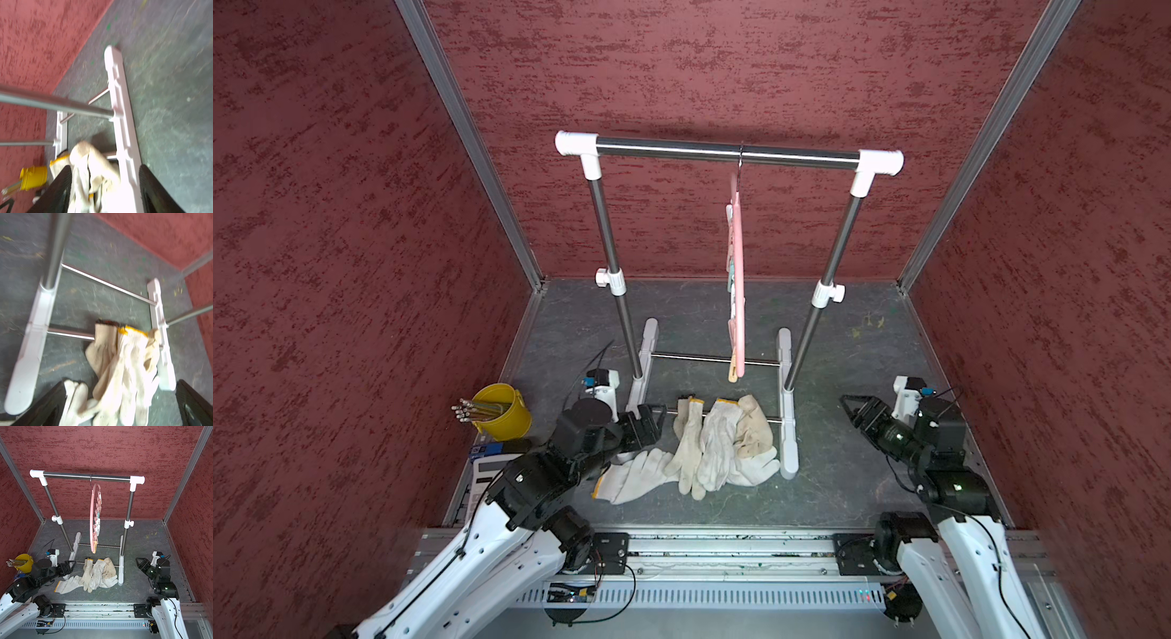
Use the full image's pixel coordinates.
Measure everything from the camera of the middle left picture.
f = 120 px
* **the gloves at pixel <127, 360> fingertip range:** 7.8 inches
